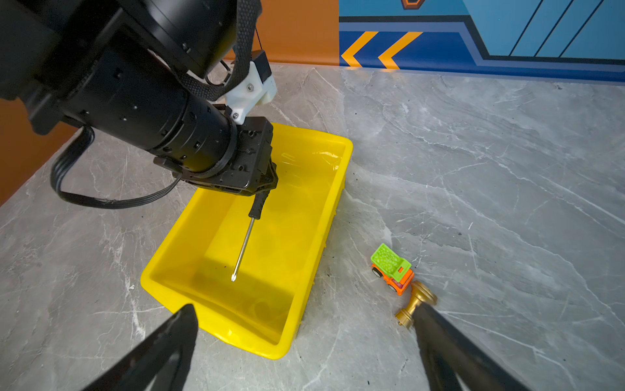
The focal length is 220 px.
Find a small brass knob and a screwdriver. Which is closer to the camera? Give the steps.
Small brass knob: pixel (422, 295), depth ≈ 23.5 cm
Screwdriver: pixel (259, 209), depth ≈ 27.9 cm
Compare the depths: 23.5 < 27.9
Closer: small brass knob
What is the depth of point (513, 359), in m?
0.22
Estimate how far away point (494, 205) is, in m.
0.29
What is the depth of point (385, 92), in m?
0.43
